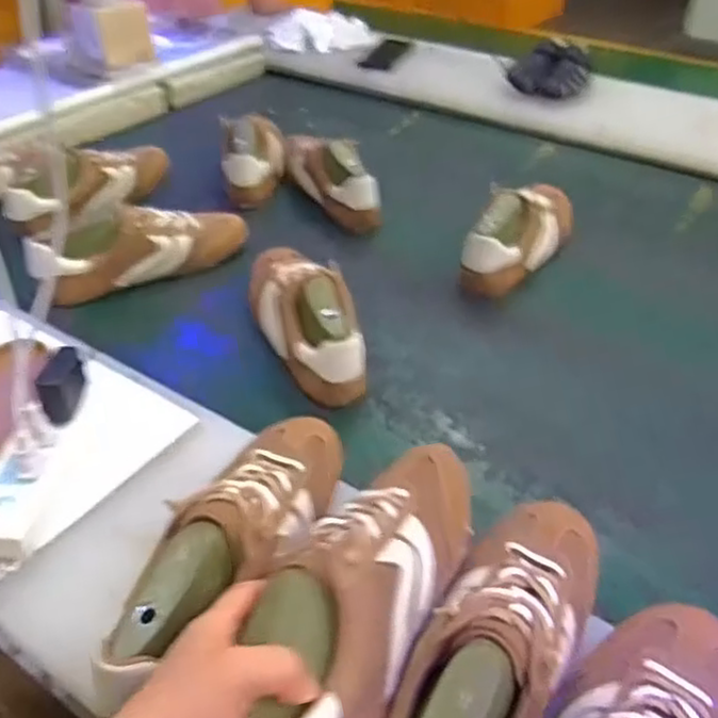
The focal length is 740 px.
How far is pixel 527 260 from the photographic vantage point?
95.3 centimetres

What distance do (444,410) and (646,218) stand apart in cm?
56.8

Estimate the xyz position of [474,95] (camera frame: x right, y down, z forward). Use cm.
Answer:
(21.5, -49.1, 137.2)

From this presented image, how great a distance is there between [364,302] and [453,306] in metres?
0.112

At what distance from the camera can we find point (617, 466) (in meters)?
0.679

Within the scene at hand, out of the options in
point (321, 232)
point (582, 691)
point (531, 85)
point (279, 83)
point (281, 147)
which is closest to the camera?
point (582, 691)

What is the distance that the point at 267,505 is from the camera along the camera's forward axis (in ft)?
1.626

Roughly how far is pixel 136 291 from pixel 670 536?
2.169 ft

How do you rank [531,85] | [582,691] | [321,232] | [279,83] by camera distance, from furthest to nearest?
[279,83] → [531,85] → [321,232] → [582,691]

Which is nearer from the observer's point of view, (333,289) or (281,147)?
(333,289)

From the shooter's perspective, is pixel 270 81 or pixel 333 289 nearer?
pixel 333 289

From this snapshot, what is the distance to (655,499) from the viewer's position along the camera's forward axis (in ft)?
2.124

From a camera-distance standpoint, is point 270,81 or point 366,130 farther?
point 270,81

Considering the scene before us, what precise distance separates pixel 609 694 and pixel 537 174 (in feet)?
3.085

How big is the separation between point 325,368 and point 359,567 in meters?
0.331

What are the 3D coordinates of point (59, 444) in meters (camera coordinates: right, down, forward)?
(-0.246, 0.070, 0.606)

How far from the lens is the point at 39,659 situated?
52.4 centimetres

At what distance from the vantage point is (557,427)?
2.420 feet

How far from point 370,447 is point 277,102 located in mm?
991

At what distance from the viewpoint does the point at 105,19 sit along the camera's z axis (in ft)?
4.238

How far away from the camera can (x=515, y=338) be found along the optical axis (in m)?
0.857

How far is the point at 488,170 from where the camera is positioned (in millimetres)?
1244

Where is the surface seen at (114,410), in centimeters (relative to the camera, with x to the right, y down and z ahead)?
(-21.5, 4.5, 64.9)
